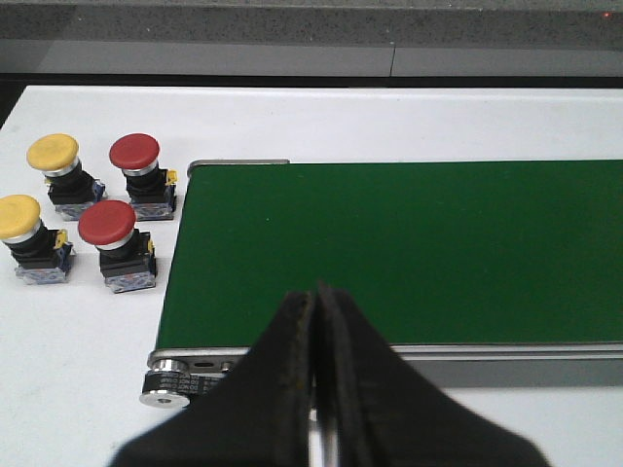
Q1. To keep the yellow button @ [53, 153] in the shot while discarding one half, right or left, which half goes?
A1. right

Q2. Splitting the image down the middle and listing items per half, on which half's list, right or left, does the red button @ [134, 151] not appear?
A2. right

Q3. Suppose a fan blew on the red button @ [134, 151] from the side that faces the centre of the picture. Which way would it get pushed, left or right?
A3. left

